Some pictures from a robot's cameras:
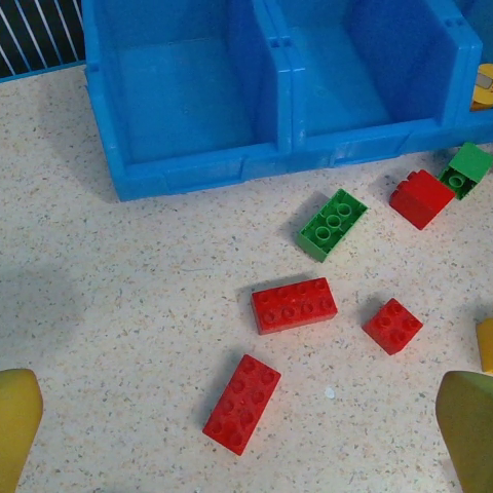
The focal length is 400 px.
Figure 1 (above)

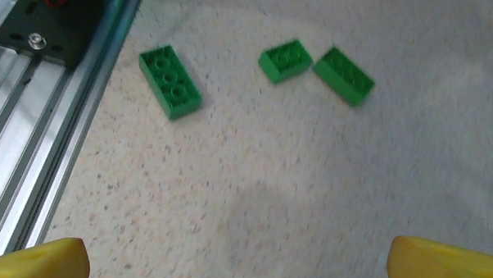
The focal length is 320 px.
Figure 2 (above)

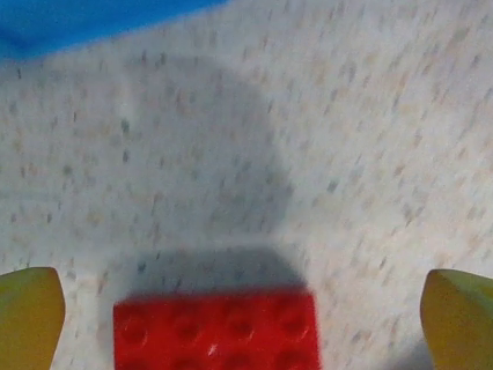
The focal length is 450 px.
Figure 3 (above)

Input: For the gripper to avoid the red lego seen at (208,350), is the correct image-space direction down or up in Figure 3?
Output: Up.
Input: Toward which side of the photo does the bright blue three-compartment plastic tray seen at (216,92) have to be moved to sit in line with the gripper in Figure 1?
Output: Right.
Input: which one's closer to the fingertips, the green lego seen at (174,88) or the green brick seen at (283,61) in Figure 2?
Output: The green lego.
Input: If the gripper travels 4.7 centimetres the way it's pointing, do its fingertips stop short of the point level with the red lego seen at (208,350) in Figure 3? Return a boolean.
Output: False
